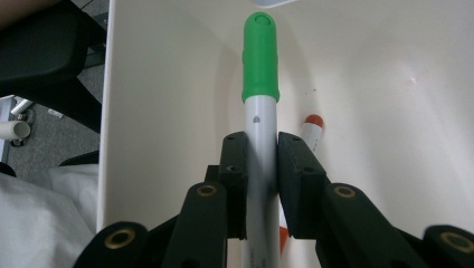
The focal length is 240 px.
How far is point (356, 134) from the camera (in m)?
0.189
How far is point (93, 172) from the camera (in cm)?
35.6
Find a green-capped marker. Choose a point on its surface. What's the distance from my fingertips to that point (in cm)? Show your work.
Where the fingertips would meet: pixel (256, 148), depth ~ 11.2 cm
Green-capped marker: pixel (261, 56), depth ~ 10.9 cm
Forward = object depth - fingertip depth = 10.9 - 11.2 = -0.3 cm
Right of the fingertips ~ 0.2 cm
Down from the fingertips ~ -4.1 cm
Distance = sqrt(forward**2 + right**2 + down**2) = sqrt((-0.3)**2 + 0.2**2 + (-4.1)**2) = 4.1 cm
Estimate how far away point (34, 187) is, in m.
0.306
